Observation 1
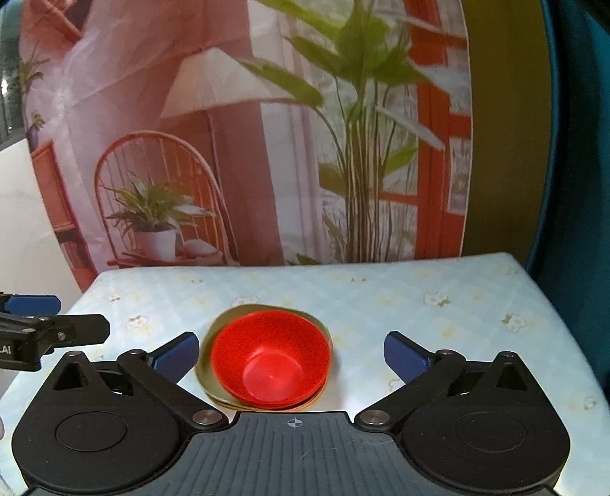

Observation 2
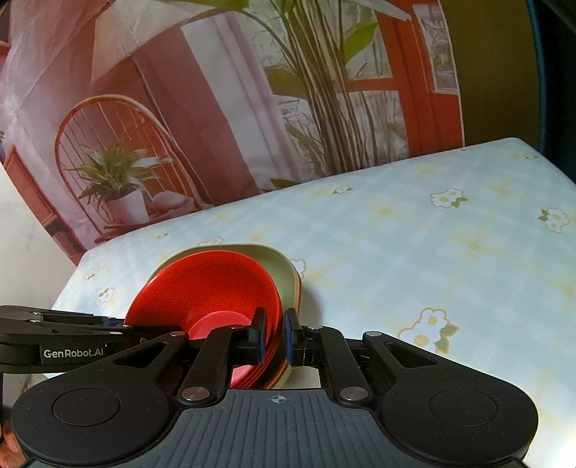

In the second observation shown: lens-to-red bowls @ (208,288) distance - 204 mm
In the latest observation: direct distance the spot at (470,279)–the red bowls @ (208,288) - 207 mm
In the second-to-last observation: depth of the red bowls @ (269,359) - 309 mm
